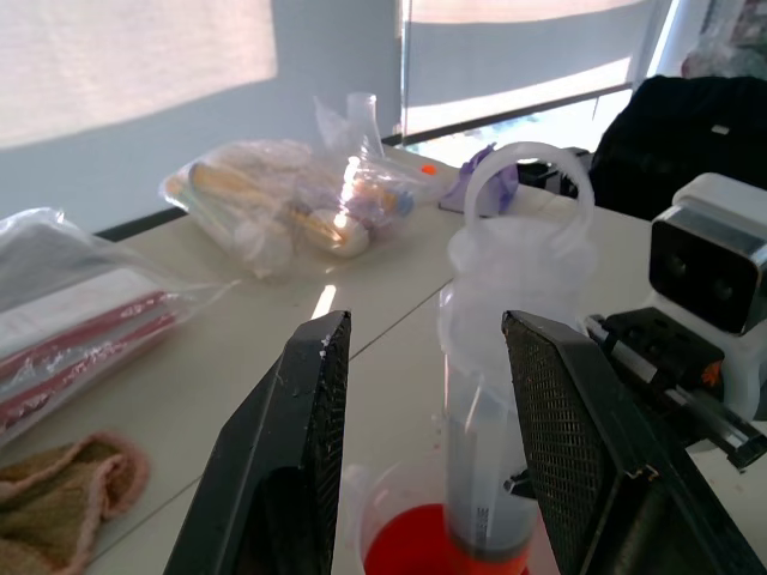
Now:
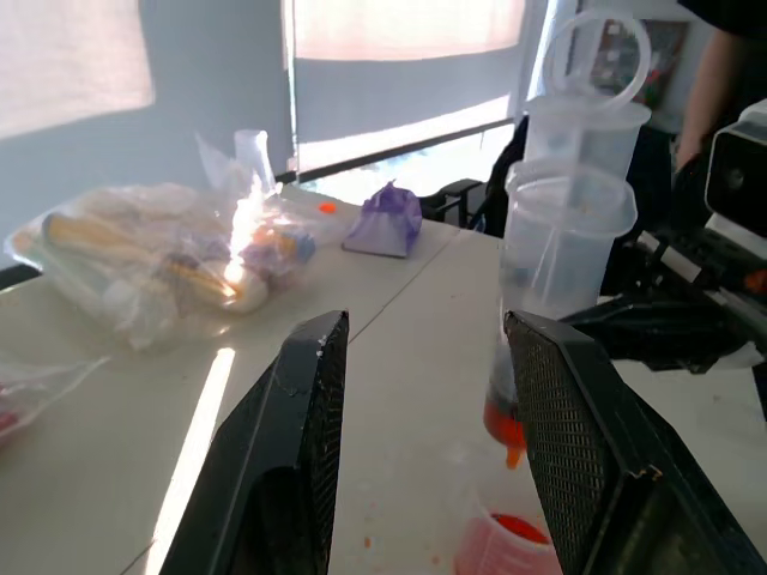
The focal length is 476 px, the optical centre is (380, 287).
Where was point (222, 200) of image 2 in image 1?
[334, 156]
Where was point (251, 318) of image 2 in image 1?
[352, 262]
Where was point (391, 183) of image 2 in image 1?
[490, 147]
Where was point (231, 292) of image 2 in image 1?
[338, 238]
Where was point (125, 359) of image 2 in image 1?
[249, 286]
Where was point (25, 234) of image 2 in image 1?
[175, 179]
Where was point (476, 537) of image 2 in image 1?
hidden
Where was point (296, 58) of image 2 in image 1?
[410, 21]
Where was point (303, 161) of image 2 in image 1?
[410, 124]
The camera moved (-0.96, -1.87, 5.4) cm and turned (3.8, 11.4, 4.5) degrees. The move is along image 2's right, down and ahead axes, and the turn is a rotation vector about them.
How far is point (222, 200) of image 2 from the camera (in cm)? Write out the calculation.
In image 1: (334, 156)
Lens distortion: small
With the camera's turn undone = (334, 156) rotated by (-3.8, -11.4, -4.5) degrees = (227, 193)
Shift in y = 193 - 200 = -7 px, too small to triangulate
Depth by eye ~ 57.2 cm
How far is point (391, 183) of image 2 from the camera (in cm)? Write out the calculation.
In image 1: (490, 147)
Lens distortion: small
With the camera's turn undone = (490, 147) rotated by (-3.8, -11.4, -4.5) degrees = (383, 179)
Shift in x = 383 - 391 = -8 px, too small to triangulate
Depth by eye ~ 69.1 cm
